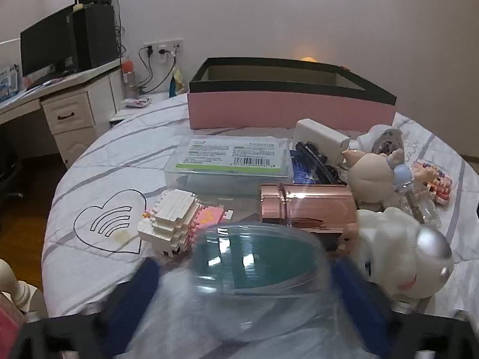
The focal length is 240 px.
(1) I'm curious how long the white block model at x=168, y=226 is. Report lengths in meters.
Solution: 0.038 meters
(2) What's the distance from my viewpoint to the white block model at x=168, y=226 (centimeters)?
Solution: 12.0 centimeters
